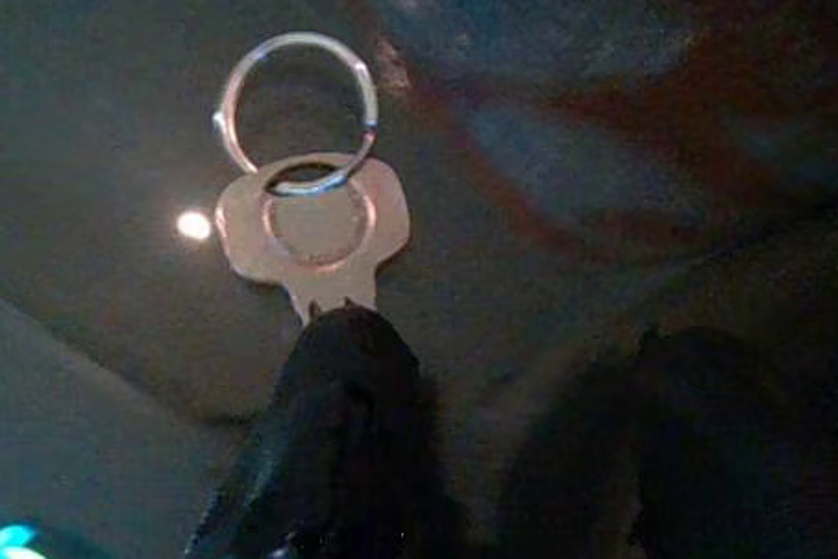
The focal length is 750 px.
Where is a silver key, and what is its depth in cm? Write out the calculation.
Location: (320, 245)
Endpoints: (228, 257), (408, 215)
Span in pixels = √((408 - 228)² + (257 - 215)²) = 185 px
Physical span ≈ 2.7 cm
Depth = focal length × physical span / span in pixels = 750 × 2.7 / 185 = 10.9 cm
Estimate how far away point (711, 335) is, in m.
0.093
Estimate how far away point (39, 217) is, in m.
0.110
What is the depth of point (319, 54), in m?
0.120
